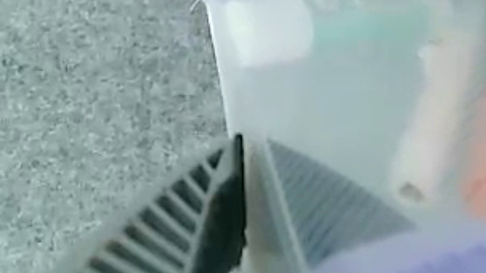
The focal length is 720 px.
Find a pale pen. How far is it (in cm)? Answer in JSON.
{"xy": [430, 121], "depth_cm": 24.8}
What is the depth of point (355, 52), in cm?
25.4
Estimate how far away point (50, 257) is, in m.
0.28
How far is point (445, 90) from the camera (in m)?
0.25
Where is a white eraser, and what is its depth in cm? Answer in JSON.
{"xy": [268, 26], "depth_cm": 25.4}
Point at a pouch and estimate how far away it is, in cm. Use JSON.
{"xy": [356, 89], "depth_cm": 25.2}
